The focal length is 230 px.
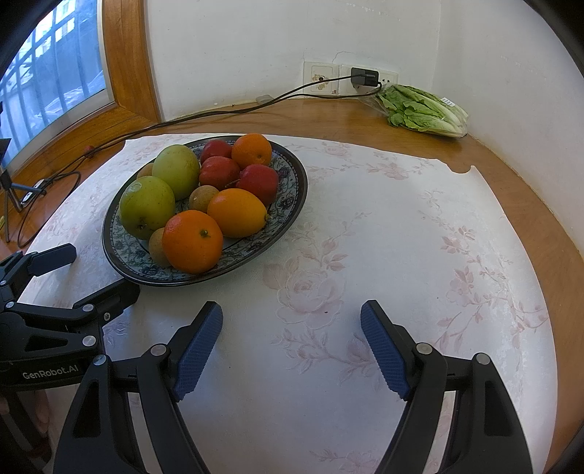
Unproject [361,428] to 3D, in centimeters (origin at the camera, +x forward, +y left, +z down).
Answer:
(7.7, -3.3, 8.8)

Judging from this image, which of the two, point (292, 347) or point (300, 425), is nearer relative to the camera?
point (300, 425)

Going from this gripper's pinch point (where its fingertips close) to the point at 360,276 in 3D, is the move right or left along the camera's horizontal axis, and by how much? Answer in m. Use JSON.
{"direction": "right", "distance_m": 0.041}

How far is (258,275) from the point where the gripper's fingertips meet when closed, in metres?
0.029

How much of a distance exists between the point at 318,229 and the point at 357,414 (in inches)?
4.82

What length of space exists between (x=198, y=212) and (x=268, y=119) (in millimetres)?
304

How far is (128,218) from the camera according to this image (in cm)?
12.1

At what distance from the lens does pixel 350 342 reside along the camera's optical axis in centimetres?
10.8

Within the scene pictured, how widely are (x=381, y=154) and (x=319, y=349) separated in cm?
23.5

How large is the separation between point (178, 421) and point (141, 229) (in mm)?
125

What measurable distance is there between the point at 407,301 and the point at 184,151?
0.643 ft

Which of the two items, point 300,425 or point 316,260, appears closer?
point 300,425

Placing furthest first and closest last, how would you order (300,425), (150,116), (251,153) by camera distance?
(150,116), (251,153), (300,425)

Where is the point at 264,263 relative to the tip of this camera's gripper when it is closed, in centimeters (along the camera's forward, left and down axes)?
(1.4, 1.9, -2.5)

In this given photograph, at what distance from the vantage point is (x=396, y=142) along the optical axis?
0.963ft

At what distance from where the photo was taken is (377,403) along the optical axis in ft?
0.279

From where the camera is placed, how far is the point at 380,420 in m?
0.079

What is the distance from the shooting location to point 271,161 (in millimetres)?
198

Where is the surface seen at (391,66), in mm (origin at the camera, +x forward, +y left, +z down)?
(409, -259, -472)

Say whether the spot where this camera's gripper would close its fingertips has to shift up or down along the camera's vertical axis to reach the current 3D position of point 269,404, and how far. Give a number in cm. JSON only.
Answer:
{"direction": "down", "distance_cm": 3.9}

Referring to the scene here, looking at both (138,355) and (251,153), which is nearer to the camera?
(138,355)

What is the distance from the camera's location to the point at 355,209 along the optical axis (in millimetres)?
176

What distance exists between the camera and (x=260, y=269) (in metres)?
0.140

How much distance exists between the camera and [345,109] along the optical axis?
39.5 centimetres

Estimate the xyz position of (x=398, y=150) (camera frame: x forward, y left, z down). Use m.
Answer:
(0.274, -0.150, -0.135)

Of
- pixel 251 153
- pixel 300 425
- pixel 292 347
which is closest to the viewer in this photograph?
pixel 300 425

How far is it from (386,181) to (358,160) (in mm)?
45
